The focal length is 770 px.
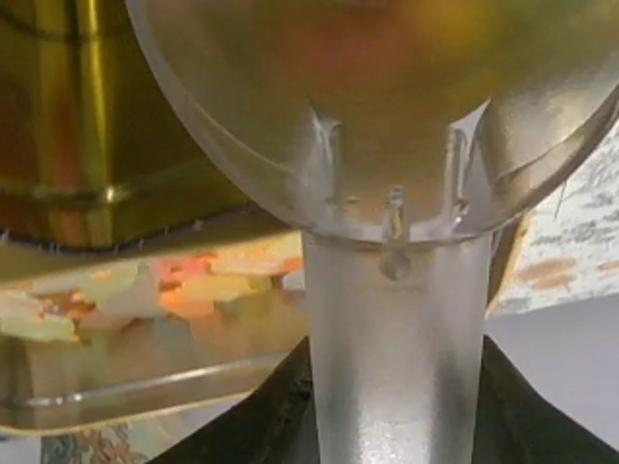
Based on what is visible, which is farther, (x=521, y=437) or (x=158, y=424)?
(x=158, y=424)

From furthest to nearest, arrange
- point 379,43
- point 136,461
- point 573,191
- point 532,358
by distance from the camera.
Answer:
point 532,358 > point 136,461 > point 573,191 > point 379,43

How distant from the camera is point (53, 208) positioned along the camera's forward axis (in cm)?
14.6

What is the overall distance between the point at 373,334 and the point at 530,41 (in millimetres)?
43

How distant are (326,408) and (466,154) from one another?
0.044 m

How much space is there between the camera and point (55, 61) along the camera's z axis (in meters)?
0.156

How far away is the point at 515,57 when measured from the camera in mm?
81

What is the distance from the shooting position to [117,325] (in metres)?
0.333

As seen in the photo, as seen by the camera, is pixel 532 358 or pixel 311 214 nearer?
pixel 311 214

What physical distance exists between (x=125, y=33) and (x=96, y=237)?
0.044 m

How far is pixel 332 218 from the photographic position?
0.302 ft

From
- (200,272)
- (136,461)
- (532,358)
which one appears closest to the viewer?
(200,272)

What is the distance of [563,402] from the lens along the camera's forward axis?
1.868 feet

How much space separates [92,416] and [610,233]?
10.78 inches

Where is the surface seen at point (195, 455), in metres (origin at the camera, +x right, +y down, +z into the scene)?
(-0.013, 0.025, 0.088)

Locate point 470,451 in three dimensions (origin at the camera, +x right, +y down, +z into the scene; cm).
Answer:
(2.4, 3.3, 11.2)

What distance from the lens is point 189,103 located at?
0.291 ft

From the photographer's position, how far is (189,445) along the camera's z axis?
0.303 ft

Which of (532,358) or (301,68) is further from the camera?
(532,358)

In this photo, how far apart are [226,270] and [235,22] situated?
0.732 feet

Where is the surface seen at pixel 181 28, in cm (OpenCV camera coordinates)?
(-1.3, -2.1, 8.3)

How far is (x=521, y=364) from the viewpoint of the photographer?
0.582m
